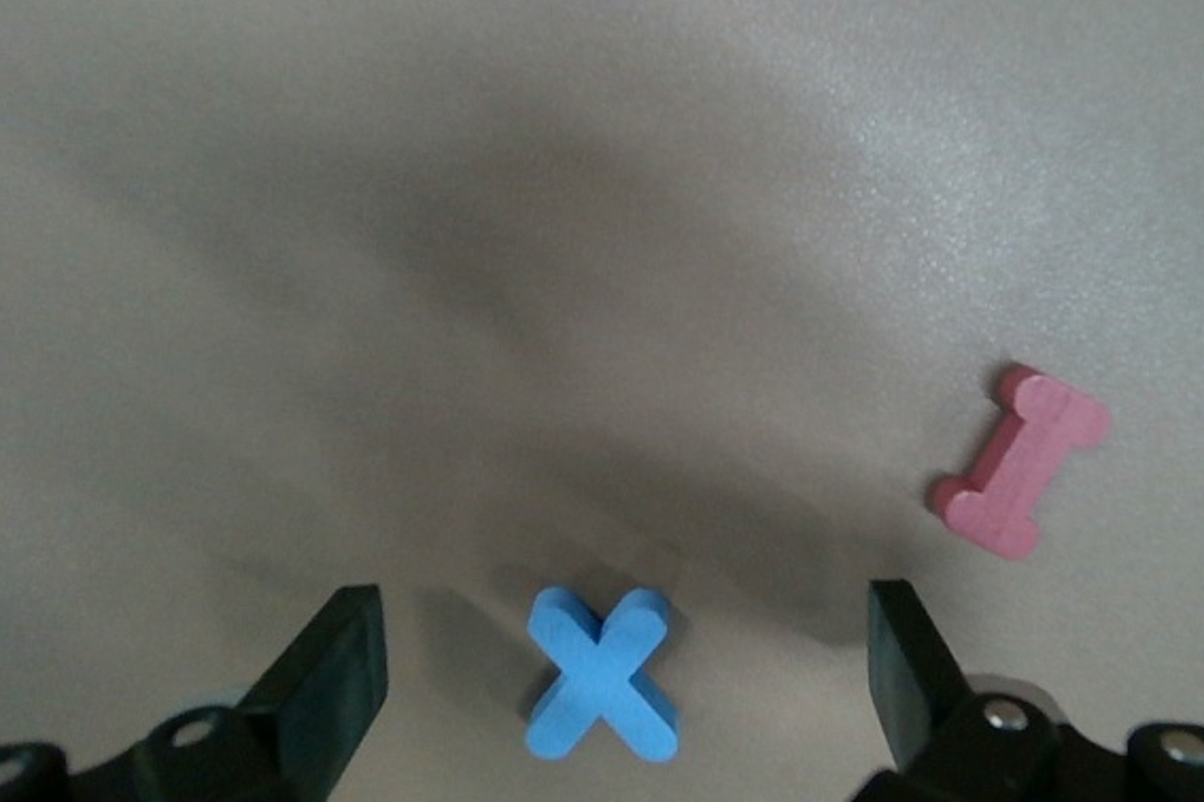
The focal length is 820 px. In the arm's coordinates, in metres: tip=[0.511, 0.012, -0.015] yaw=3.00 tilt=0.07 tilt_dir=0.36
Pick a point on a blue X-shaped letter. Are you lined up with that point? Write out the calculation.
Blue X-shaped letter: pixel (599, 654)
Going straight down, the gripper lands at: (628, 595)
Gap right in the picture ≈ -0.004 m
Gap up in the picture ≈ -0.004 m
Picture right, in the arm's axes = (cos(yaw), sin(yaw)) = (cos(3.00), sin(3.00)) = (-0.990, 0.141)
Picture up, in the arm's axes = (-sin(yaw), cos(yaw)) = (-0.141, -0.990)
Move = gap right · picture right + gap up · picture up = -0.004 · (-0.990, 0.141) + (-0.004) · (-0.141, -0.990) = (0.005, 0.003) m
Goal = tip + move = (0.511, 0.012) + (0.005, 0.003) = (0.516, 0.015) m
Distance to move = √(0.005² + 0.003²) = 0.006 m
Lined up (within 0.02 m)? 0.006 < 0.02, so yes
